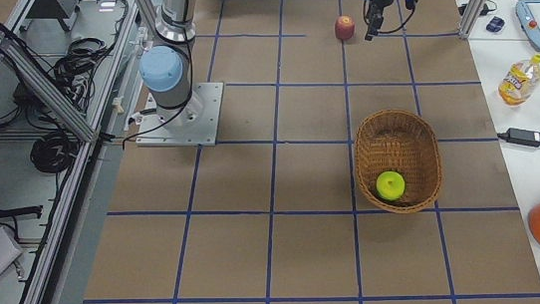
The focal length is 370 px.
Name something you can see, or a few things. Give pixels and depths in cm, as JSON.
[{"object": "green apple", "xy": [391, 185], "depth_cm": 101.0}, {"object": "orange juice bottle", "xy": [522, 76], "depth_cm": 126.4}, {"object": "black power adapter", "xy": [524, 137], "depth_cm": 125.5}, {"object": "dark blue checkered pouch", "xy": [495, 24], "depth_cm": 152.0}]
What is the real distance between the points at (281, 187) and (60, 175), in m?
1.400
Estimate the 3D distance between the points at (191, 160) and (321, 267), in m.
0.518
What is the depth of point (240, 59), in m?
1.357
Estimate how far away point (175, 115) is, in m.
1.144
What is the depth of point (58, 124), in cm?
193.1
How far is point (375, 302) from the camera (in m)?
0.940
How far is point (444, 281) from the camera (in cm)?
96.5
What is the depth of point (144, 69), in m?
1.021
